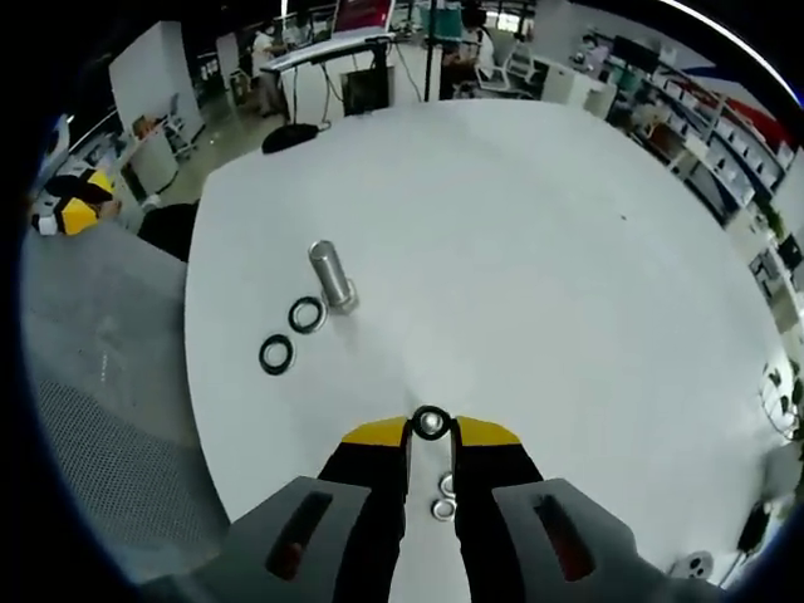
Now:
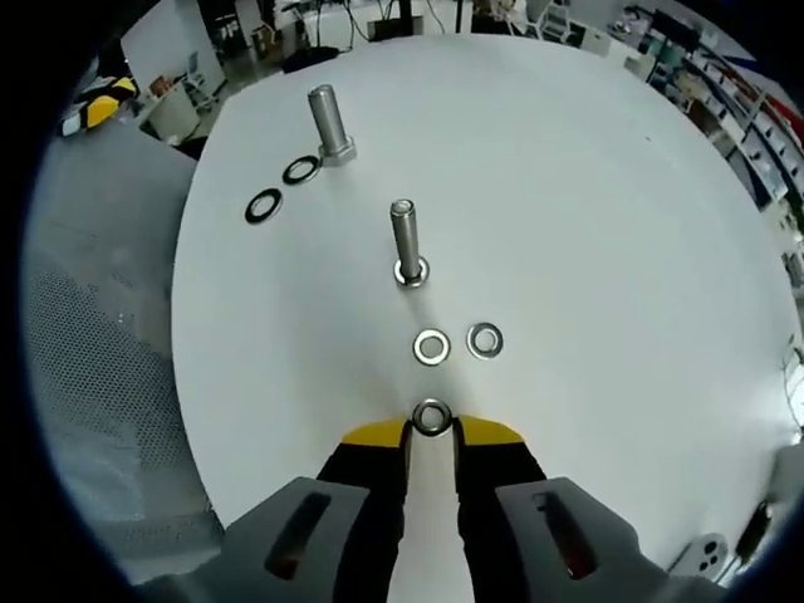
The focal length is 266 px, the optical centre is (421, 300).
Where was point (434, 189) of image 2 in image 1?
[437, 344]
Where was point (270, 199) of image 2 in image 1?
[281, 347]
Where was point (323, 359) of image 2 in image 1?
hidden
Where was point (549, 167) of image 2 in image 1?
[536, 298]
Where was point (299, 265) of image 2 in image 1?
[329, 424]
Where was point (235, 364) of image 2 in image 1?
hidden
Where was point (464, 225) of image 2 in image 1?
[466, 382]
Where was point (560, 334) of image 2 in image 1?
[544, 458]
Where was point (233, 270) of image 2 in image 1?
[261, 420]
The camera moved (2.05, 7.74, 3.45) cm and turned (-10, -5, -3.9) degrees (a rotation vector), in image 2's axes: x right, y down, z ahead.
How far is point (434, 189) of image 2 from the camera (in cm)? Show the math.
In image 1: (437, 344)
Lens distortion: too large to triangulate
Depth by eye ≈ 17.4 cm
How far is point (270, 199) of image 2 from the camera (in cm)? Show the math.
In image 1: (281, 347)
Lens distortion: too large to triangulate
Depth by eye ≈ 17.8 cm
